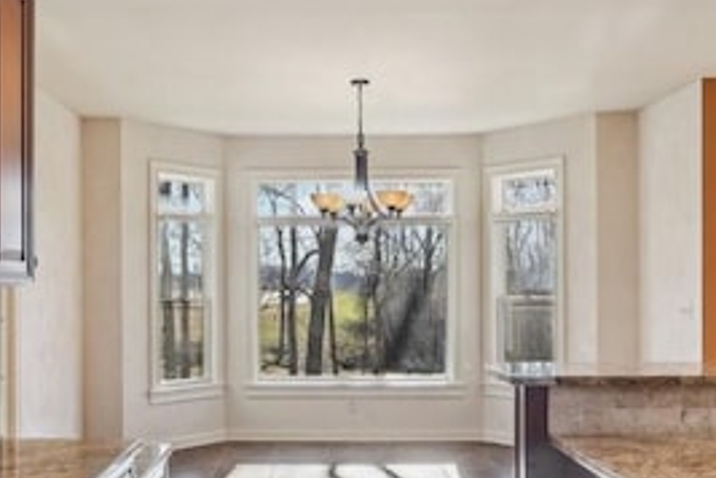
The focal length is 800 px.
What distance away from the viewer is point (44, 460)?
2.31m

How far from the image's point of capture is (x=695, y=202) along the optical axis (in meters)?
5.76

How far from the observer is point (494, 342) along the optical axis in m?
7.31

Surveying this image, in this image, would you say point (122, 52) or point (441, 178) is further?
point (441, 178)

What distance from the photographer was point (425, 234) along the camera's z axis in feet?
24.7

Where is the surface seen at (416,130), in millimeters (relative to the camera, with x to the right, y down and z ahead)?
(500, -942, 7238)

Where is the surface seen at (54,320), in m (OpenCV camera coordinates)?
(-2.22, 0.60, 5.70)

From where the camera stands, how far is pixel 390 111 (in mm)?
6464

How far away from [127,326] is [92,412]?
2.47ft

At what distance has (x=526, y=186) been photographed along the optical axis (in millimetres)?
7342

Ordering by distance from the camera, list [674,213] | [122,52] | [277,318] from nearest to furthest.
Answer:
[122,52], [674,213], [277,318]

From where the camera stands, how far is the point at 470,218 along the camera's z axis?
747 cm

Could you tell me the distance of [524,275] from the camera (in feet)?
23.9

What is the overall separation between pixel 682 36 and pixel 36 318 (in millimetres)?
4330

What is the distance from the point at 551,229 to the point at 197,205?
312cm

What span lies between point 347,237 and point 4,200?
17.3ft

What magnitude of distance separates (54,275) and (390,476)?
2.87 metres

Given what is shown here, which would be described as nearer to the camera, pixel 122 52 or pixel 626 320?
pixel 122 52

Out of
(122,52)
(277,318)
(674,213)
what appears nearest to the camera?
(122,52)

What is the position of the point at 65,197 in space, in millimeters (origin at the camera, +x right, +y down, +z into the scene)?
(-2249, -311, 6052)

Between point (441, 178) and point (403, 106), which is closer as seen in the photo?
point (403, 106)

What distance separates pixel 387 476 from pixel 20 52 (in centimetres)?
434

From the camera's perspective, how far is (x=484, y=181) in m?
7.49
